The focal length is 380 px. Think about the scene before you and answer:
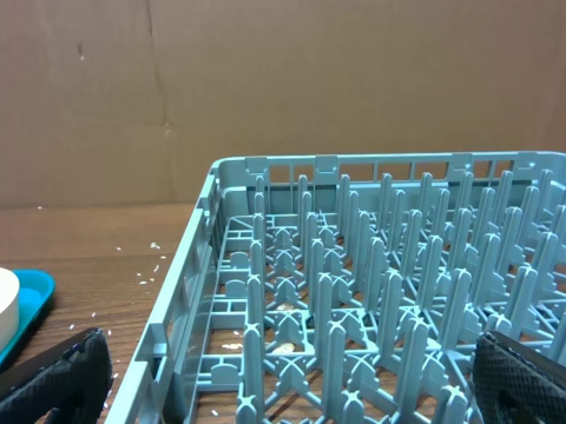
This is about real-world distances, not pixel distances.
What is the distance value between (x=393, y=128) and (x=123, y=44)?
0.411 m

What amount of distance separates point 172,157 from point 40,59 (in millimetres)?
218

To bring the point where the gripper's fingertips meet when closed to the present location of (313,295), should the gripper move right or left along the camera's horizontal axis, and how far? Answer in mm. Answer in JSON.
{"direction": "right", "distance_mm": 28}

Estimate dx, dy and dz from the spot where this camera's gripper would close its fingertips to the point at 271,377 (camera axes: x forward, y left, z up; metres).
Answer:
(0.204, 0.010, -0.095)

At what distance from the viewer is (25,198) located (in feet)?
2.048

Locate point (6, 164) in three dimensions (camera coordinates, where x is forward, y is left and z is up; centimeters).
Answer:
(59.8, 42.9, 7.4)

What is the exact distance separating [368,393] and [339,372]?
50 mm

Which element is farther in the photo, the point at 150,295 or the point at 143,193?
the point at 143,193

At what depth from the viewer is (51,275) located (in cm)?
45.0

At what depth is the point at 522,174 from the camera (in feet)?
1.697

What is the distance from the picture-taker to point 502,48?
54.7 centimetres

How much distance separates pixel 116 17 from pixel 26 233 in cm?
32.6

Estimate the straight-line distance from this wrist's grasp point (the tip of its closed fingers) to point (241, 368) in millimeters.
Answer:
228

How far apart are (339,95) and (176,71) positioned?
238mm

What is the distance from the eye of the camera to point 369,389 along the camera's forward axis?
27.4cm

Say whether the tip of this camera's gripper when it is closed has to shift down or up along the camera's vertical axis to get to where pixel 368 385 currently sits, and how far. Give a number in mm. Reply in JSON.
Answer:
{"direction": "down", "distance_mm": 91}

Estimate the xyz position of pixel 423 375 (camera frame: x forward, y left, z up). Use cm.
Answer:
(25.6, -9.5, -11.0)

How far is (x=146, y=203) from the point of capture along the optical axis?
634mm

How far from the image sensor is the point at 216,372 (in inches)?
11.54

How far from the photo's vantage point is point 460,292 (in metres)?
0.290

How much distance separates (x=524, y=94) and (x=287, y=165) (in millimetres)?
389

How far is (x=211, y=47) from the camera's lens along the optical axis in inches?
20.97

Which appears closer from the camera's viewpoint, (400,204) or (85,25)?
(400,204)

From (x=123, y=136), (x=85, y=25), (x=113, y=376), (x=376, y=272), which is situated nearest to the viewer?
(x=113, y=376)

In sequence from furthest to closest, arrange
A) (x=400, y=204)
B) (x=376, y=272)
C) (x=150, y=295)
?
(x=400, y=204)
(x=150, y=295)
(x=376, y=272)

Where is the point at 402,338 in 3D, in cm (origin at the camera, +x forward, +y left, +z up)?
(32.6, -10.3, -10.9)

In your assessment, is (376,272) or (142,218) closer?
(376,272)
